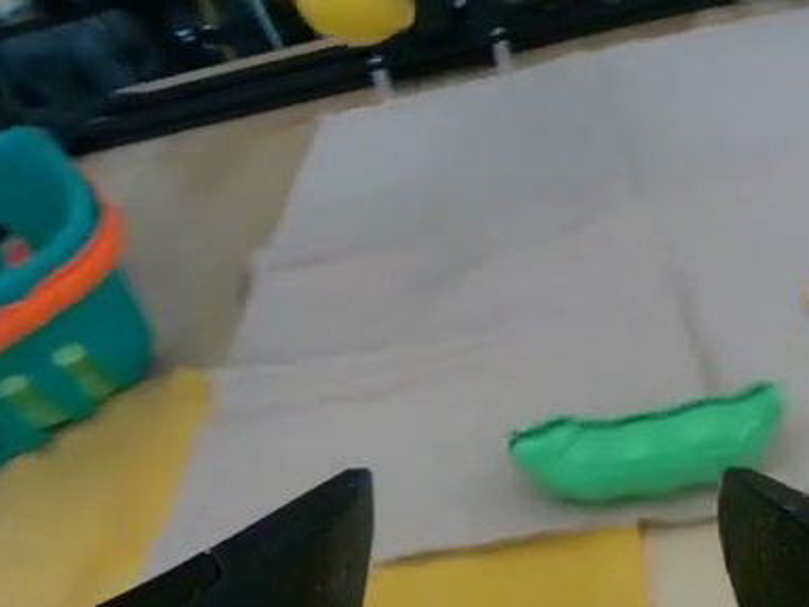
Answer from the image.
Q1. Compared with the right side of the image, does the left side show less or more of the green pea pod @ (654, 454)?
A1. less

Q2. Swinging the camera to the left, is the green pea pod lost from view earlier or later than the middle of the current shot?
A2. earlier

